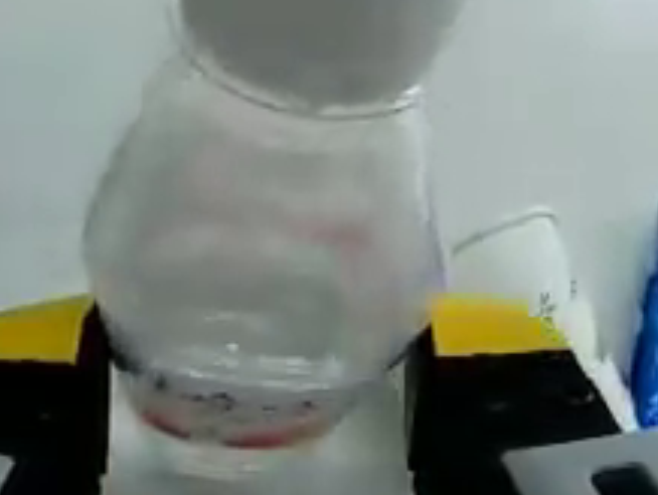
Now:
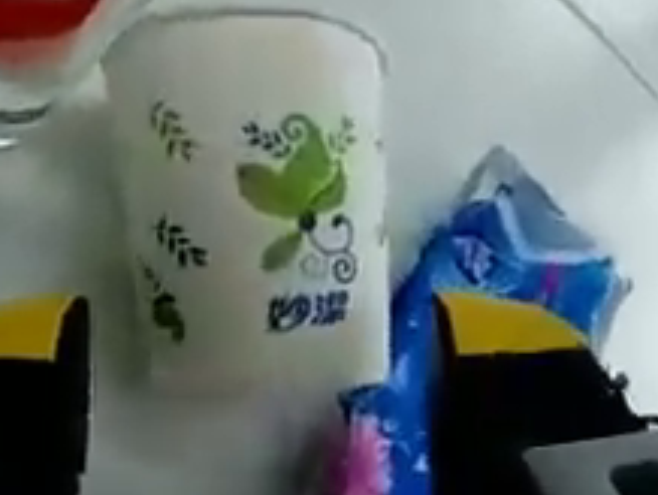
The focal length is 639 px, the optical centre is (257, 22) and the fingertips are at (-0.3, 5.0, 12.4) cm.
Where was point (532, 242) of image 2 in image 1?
out of view
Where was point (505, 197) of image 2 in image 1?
out of view
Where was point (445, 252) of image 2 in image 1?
out of view
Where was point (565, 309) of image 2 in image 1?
out of view
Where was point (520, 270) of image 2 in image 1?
out of view
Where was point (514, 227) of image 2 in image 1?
out of view
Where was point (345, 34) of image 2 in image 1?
[518, 231]
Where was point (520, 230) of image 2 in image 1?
out of view
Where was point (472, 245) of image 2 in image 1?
out of view
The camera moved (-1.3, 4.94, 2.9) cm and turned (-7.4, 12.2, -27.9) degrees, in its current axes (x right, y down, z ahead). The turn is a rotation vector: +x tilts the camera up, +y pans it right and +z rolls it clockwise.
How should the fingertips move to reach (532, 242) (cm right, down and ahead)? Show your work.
In image 1: out of view, so can't triangulate
Depth ≈ 20.3 cm
Right of the camera ≈ 9.8 cm
Down from the camera ≈ 7.9 cm
Offset = (right, down, depth) - fingertips = (9.8, 7.9, 20.3) - (-0.3, 5.0, 12.4) = (10.1, 2.9, 7.9) cm
Between the fingers? no
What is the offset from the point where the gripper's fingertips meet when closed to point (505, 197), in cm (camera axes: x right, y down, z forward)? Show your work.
In image 1: out of view, so can't triangulate
Depth ≈ 21.1 cm
Right of the camera ≈ 8.9 cm
Down from the camera ≈ 6.3 cm
Offset = (right, down, depth) - fingertips = (8.9, 6.3, 21.1) - (-0.3, 5.0, 12.4) = (9.2, 1.3, 8.7) cm
Between the fingers? no
